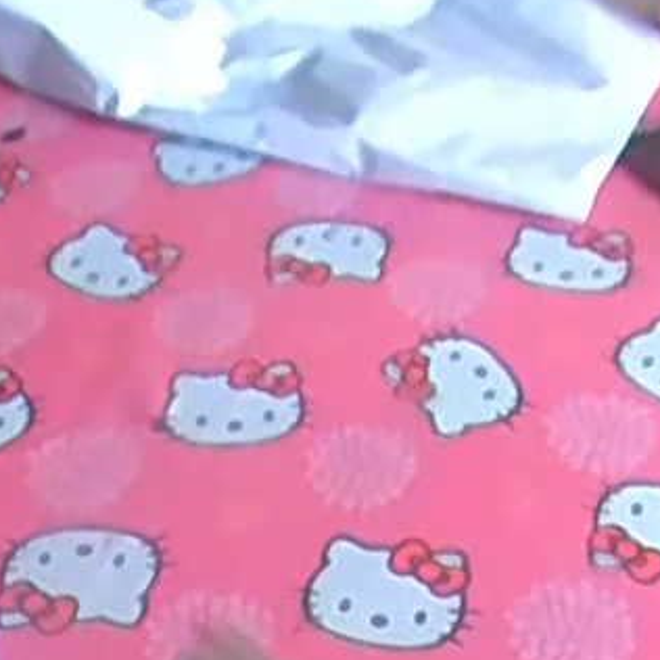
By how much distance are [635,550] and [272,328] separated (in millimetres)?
271

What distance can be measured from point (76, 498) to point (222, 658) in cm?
14.6

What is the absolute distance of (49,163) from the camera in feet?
3.543

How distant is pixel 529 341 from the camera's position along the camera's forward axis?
2.978 feet

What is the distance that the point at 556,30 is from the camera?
1.212 metres

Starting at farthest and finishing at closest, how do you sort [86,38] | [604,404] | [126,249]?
1. [86,38]
2. [126,249]
3. [604,404]

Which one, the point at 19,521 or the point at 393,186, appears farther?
the point at 393,186

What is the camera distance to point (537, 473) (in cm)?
82.6

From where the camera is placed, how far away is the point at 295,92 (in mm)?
1120

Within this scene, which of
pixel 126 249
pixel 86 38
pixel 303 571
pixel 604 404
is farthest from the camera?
pixel 86 38

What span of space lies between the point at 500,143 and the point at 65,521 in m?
0.436

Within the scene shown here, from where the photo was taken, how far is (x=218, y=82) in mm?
1129

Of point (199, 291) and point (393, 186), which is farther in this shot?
point (393, 186)

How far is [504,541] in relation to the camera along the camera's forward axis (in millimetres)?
777

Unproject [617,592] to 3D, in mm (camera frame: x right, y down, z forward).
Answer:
(148, 135, 754)

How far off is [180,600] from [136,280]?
0.908 feet

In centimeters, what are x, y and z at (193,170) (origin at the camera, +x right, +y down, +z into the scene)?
(-10.1, -11.7, 108.8)

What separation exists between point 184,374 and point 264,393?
0.165 feet

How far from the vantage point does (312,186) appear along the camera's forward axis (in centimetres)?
105.6

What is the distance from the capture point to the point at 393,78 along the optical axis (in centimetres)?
112.7

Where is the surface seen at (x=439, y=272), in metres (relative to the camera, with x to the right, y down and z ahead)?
(0.072, -0.038, 0.979)

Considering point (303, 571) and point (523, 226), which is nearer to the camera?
point (303, 571)

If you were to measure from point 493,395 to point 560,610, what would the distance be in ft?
0.540
